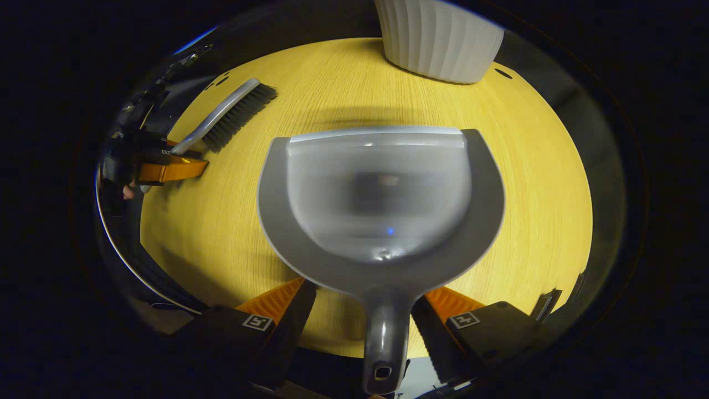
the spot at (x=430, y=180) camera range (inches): 6
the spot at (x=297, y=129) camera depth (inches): 8
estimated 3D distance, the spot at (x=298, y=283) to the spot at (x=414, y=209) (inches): 5
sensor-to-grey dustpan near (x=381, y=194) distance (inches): 6
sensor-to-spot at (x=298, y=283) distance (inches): 5
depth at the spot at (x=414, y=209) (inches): 6
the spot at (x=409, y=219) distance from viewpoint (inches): 6
